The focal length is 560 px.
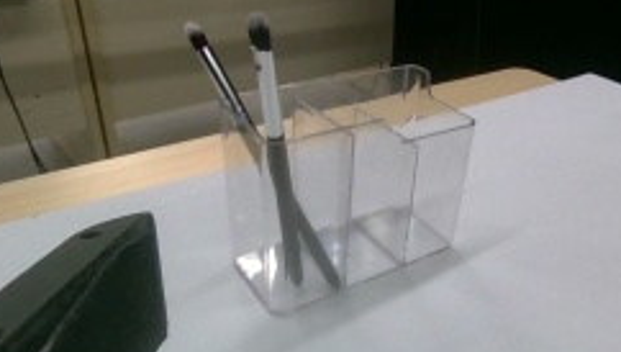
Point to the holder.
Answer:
(357, 191)

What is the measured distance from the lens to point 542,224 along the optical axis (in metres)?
0.364

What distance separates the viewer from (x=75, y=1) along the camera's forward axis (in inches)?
51.52

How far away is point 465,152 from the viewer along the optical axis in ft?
0.999

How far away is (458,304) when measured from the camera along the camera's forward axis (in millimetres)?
296

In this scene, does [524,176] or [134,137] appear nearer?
[524,176]

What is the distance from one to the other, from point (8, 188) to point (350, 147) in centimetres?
30.5

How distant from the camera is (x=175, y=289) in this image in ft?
1.003

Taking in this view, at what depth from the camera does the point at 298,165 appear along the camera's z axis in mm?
249

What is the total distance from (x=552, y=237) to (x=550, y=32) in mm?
1072

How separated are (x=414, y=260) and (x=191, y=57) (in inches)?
51.61

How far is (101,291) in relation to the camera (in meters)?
0.075

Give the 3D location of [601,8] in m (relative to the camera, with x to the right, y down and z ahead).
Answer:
(0.615, -0.353, 1.131)

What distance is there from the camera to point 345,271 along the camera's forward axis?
0.297 meters

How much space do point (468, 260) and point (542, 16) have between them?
1.137 metres

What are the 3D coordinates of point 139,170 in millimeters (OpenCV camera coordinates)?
(-137, -4, 465)

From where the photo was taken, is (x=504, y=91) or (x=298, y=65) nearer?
(x=504, y=91)

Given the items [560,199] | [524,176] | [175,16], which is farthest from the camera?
[175,16]
